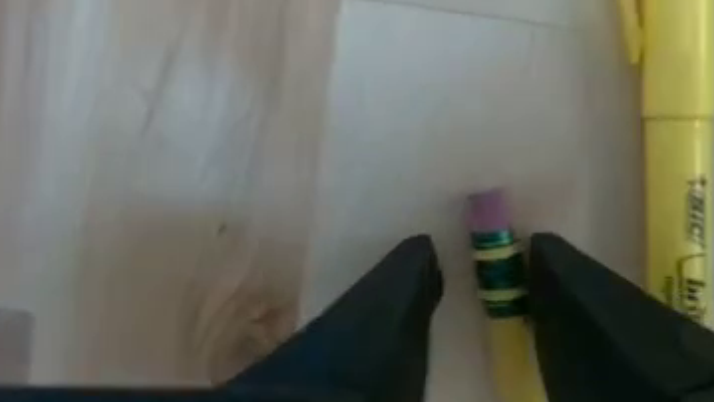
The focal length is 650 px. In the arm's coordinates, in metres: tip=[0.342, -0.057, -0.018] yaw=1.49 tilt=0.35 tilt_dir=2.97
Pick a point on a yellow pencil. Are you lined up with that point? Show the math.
Yellow pencil: at (500, 339)
Going straight down, the gripper lands at: (481, 269)
Error right in the image ≈ 0.002 m
Error up in the image ≈ -0.009 m
Image right, in the arm's axes = (cos(yaw), sin(yaw)) = (cos(1.49), sin(1.49)) = (0.081, 0.997)
Image up, in the arm's axes = (-sin(yaw), cos(yaw)) = (-0.997, 0.081)
Move = error right * image right + error up * image up = 0.002 * (0.081, 0.997) + (-0.009) * (-0.997, 0.081) = (0.009, 0.001) m
Goal = tip + move = (0.342, -0.057) + (0.009, 0.001) = (0.351, -0.056) m
Length of the move = sqrt(0.009^2 + 0.001^2) = 0.009 m
Lined up (within 0.02 m)? 0.009 < 0.02, so yes
